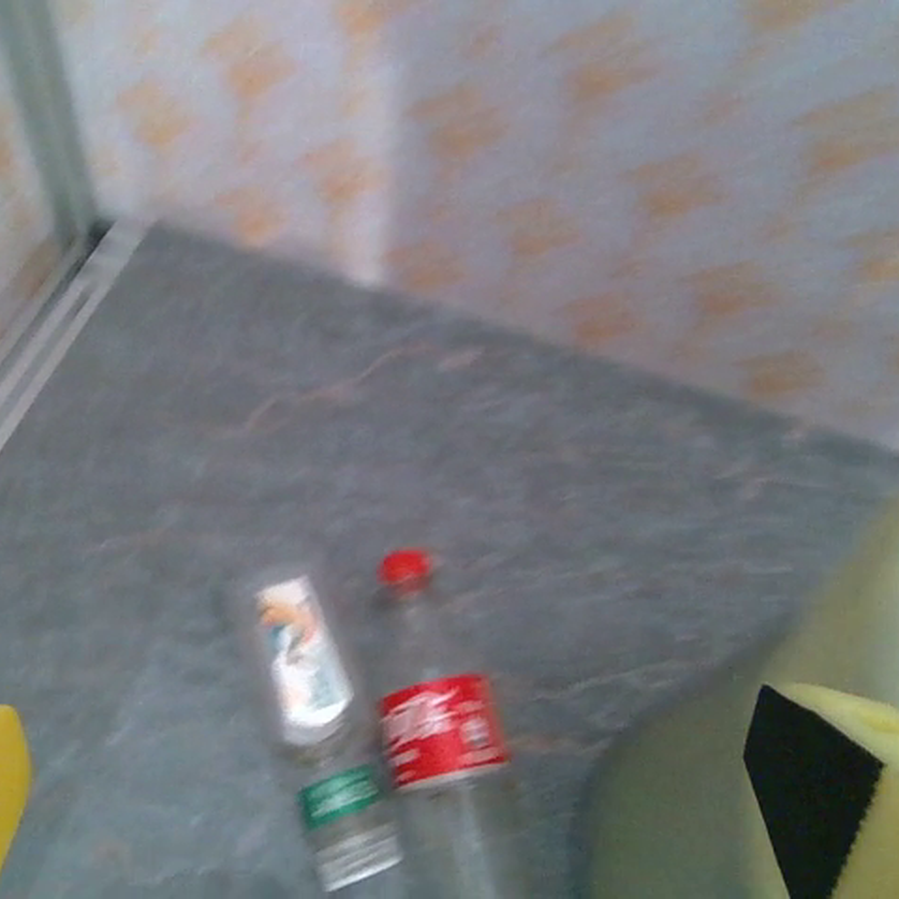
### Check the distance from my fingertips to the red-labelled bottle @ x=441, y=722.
299 millimetres

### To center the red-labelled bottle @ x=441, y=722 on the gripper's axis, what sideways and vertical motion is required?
29 millimetres to the right; 214 millimetres down

